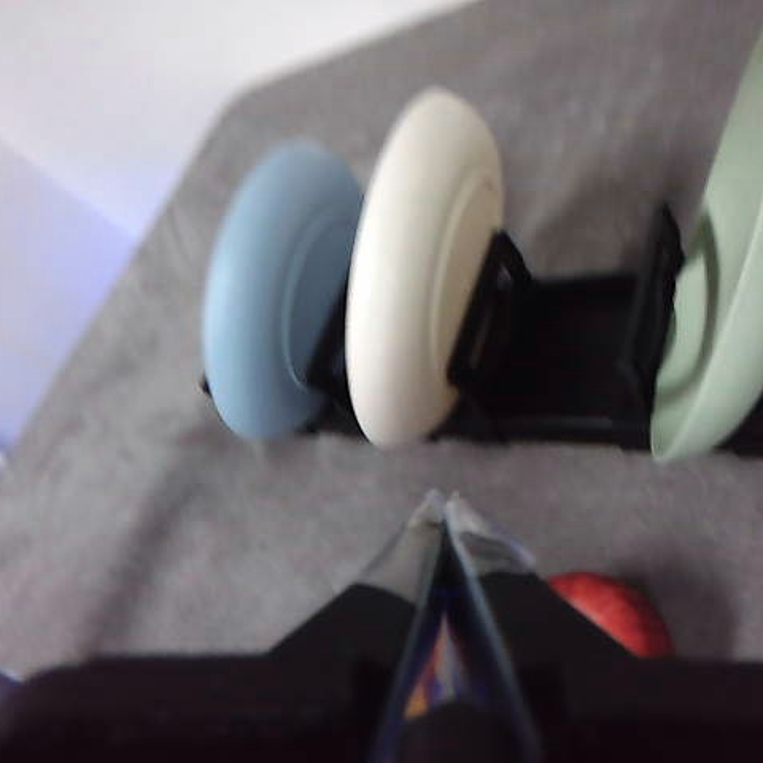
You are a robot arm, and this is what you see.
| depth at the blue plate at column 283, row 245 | 43 cm |
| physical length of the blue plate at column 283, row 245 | 19 cm |
